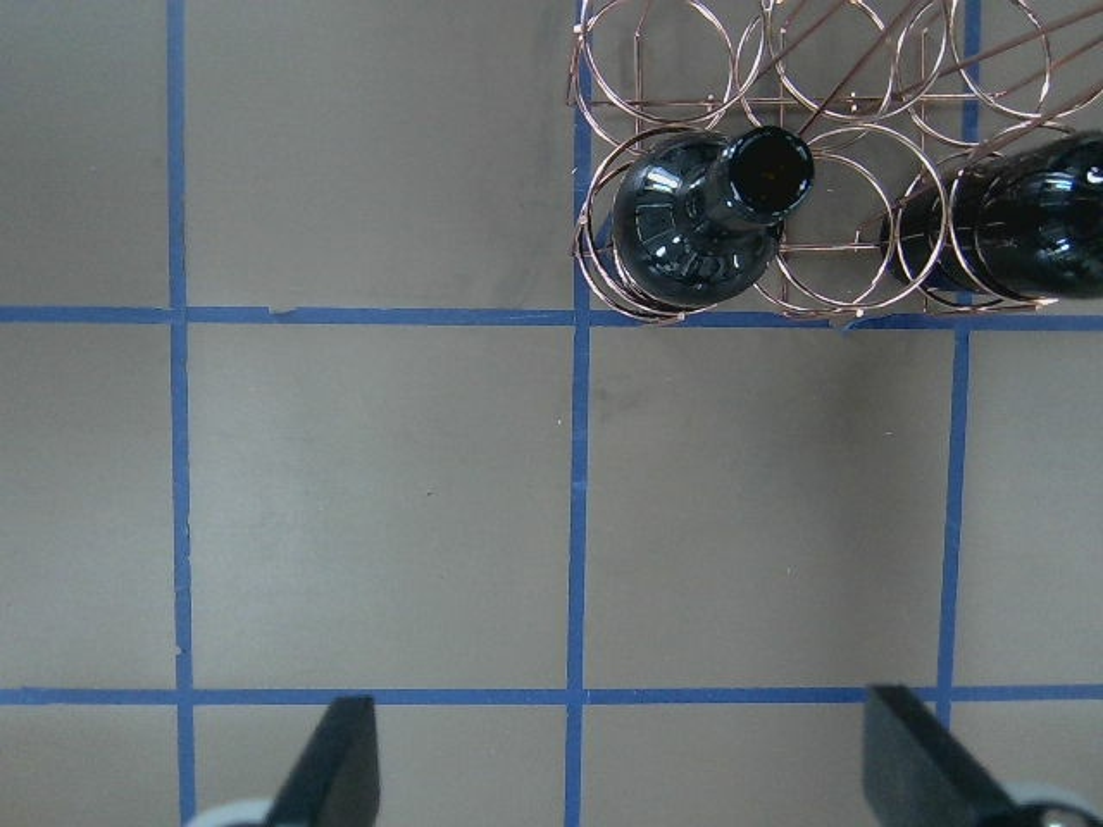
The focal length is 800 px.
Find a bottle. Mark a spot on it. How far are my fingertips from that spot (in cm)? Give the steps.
Where the fingertips would meet: pixel (615, 708), depth: about 16.0 cm
Bottle: pixel (691, 257), depth: about 31.3 cm
Forward = object depth - fingertip depth = 31.3 - 16.0 = 15.3 cm
Right of the fingertips: about 4.0 cm
Down from the fingertips: about -12.0 cm
Total distance = sqrt(forward^2 + right^2 + down^2) = sqrt(15.3^2 + 4.0^2 + (-12.0)^2) = 19.9 cm
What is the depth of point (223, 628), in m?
0.49
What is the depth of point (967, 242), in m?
0.38
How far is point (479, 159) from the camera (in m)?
0.48
